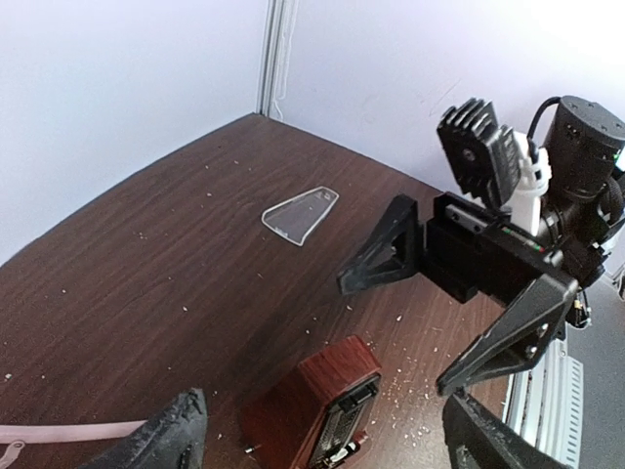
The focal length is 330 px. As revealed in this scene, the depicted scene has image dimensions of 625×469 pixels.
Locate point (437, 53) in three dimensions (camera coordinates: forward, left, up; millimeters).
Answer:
(558, -232, 385)

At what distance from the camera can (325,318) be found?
15.77 inches

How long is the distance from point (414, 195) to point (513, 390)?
1.336 ft

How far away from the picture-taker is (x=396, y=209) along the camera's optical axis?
0.22 m

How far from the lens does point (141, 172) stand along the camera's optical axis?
53.9 cm

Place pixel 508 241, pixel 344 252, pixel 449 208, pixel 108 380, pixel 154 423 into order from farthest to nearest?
pixel 344 252 → pixel 108 380 → pixel 449 208 → pixel 508 241 → pixel 154 423

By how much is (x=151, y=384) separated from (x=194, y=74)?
553 millimetres

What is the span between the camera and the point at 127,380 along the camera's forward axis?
29.0 centimetres

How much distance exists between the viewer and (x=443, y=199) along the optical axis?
0.723 feet

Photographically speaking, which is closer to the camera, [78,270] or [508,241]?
[508,241]

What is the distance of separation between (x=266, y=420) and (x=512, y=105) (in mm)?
669

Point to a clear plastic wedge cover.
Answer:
(300, 211)

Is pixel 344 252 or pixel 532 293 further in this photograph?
pixel 344 252

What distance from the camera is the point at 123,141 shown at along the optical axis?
1.582 feet

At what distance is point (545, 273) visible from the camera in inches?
5.68

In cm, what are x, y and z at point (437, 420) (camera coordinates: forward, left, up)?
(32.3, -13.1, -20.1)

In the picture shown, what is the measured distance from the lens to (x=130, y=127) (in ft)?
1.58

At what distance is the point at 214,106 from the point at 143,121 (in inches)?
7.51
